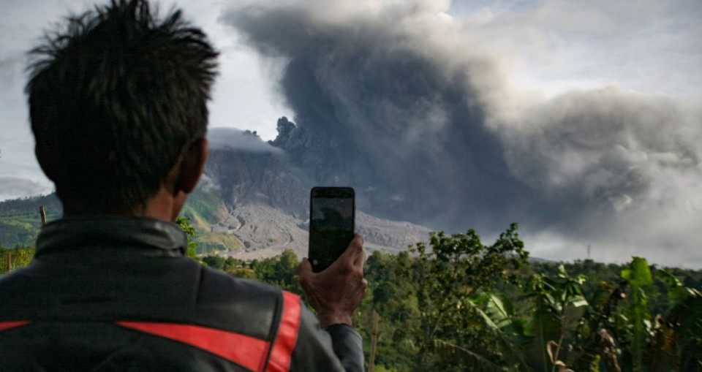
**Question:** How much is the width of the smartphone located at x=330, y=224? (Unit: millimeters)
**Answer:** 68 mm

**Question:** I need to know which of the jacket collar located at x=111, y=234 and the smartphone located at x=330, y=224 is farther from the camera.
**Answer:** The smartphone

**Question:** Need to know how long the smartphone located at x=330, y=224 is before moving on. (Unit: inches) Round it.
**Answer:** 5 in

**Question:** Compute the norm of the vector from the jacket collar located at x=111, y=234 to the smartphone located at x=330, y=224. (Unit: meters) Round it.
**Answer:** 0.43 m

